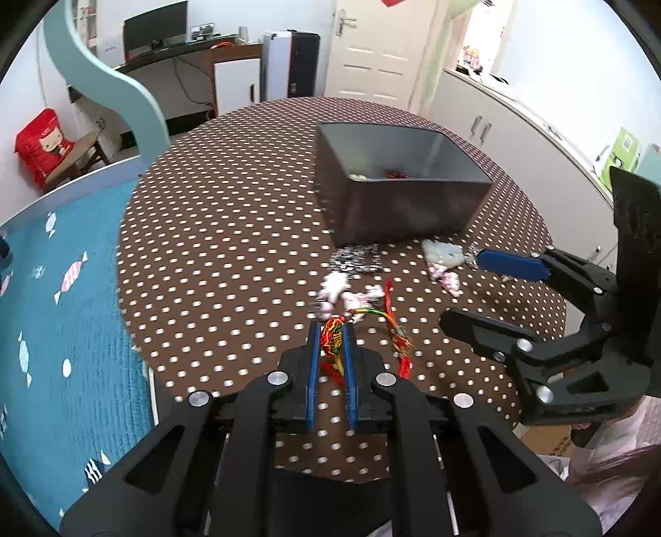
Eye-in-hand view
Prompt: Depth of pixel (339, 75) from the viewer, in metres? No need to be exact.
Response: approximately 1.66 metres

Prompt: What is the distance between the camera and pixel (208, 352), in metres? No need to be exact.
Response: approximately 0.14 metres

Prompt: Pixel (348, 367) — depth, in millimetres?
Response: approximately 87 millimetres

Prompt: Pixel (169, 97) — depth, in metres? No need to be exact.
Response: approximately 1.42 metres

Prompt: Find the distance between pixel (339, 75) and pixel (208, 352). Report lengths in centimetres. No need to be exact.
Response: approximately 224 centimetres

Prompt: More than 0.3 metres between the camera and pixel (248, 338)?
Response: no

